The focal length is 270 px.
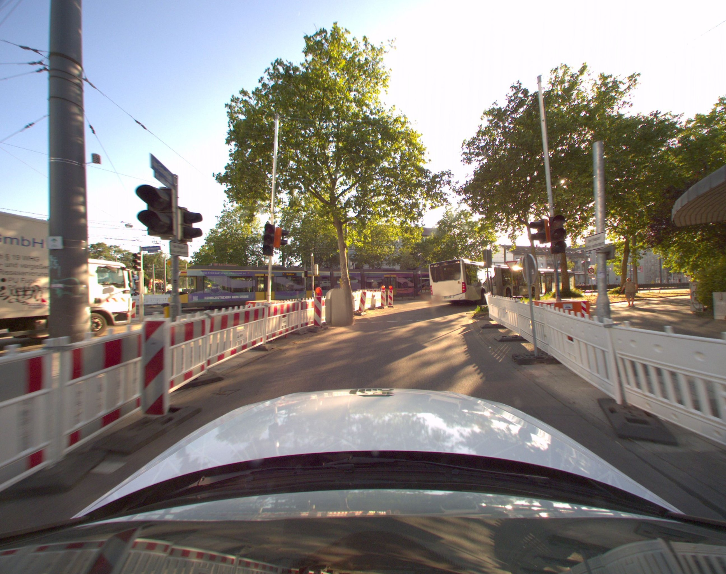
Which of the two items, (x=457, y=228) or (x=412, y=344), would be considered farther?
(x=457, y=228)

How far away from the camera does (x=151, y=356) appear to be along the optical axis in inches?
117

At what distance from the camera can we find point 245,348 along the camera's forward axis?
224 inches

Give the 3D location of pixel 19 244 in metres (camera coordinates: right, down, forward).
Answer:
(-8.72, -1.01, 6.79)

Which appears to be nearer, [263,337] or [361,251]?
[263,337]

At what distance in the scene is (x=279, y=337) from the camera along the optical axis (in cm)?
801

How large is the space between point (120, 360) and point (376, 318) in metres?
10.4

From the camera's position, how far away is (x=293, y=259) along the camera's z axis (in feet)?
151

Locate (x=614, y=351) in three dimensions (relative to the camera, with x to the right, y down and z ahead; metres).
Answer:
(2.93, 0.77, 3.23)

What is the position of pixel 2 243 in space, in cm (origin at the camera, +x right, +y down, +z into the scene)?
(-872, -99, 649)

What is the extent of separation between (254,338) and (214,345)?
1.40 metres

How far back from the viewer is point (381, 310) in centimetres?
1675

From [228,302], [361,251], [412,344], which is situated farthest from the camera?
[361,251]

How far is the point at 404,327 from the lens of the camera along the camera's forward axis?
9.97m

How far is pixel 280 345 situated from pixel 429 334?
4486 millimetres

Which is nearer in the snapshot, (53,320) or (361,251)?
(53,320)

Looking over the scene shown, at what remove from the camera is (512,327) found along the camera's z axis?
8.00 meters

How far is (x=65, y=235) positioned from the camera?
645 centimetres

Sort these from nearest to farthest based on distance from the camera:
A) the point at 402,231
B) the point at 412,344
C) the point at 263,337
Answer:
the point at 263,337
the point at 412,344
the point at 402,231

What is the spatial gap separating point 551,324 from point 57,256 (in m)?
10.8

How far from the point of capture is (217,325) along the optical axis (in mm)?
4652

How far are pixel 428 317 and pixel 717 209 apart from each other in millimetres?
9160

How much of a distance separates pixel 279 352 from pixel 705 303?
1335 cm
